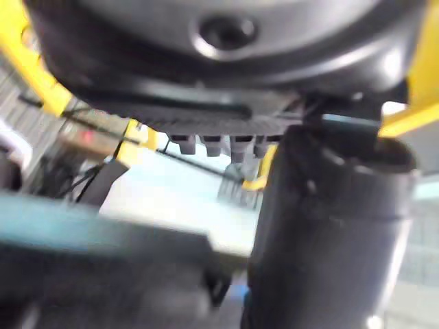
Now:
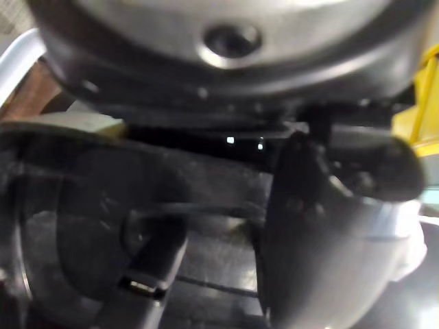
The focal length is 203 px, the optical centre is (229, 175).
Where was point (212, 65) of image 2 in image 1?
moved
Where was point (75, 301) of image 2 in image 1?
out of view
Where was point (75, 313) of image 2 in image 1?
out of view
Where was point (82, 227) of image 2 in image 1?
out of view
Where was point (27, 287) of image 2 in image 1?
out of view
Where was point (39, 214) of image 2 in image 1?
out of view
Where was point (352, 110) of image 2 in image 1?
on the gripper
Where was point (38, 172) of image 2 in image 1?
out of view
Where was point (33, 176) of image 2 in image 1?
out of view
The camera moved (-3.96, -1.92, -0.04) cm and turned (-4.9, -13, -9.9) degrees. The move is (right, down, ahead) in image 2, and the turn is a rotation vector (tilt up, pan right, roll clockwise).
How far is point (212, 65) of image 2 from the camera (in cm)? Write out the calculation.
In image 1: it moved, so can't triangulate
Estimated depth ≈ 4.3 cm
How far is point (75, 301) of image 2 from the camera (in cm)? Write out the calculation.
In image 1: out of view, so can't triangulate
Estimated depth ≈ 16.7 cm
